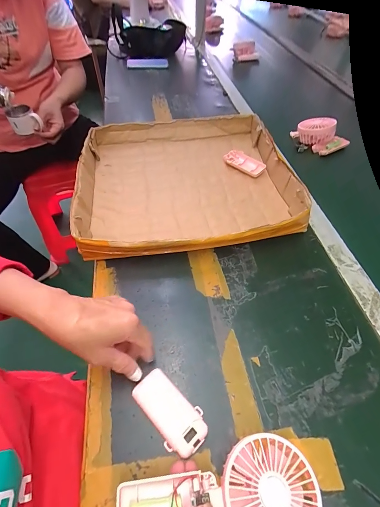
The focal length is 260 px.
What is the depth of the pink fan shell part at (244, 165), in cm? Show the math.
Opposite edges: (226, 154), (262, 172)
True span ≈ 9.4 cm
Span in the image = √((262 - 226)² + (172 - 154)²) = 40 px
Depth = focal length × true span / span in the image = 260 × 9.4 / 40 = 61.1 cm
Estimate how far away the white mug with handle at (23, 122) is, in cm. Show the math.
Opposite edges: (17, 105), (33, 134)
True span ≈ 9.0 cm
Span in the image = √((33 - 17)² + (134 - 105)²) = 33 px
Depth = focal length × true span / span in the image = 260 × 9.0 / 33 = 70.9 cm
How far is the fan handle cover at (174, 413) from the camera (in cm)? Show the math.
Opposite edges: (137, 384), (200, 446)
True span ≈ 10.4 cm
Span in the image = √((200 - 137)² + (446 - 384)²) = 88 px
Depth = focal length × true span / span in the image = 260 × 10.4 / 88 = 30.7 cm
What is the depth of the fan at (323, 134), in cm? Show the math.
Opposite edges: (295, 141), (349, 141)
True span ≈ 13.5 cm
Span in the image = 349 - 295 = 54 px
Depth = focal length × true span / span in the image = 260 × 13.5 / 54 = 65.0 cm
